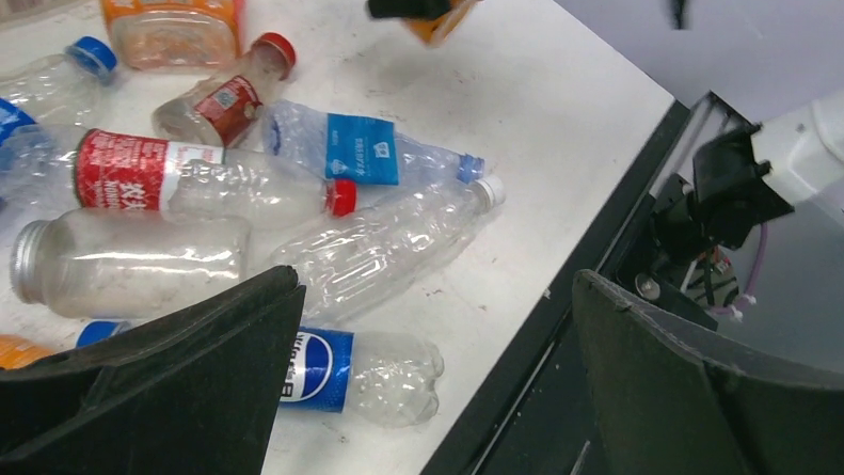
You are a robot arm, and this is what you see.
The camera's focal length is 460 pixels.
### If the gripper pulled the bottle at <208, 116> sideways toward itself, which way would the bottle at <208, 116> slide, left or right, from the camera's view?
Right.

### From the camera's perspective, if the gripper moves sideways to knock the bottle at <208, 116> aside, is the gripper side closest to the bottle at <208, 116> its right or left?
Left.

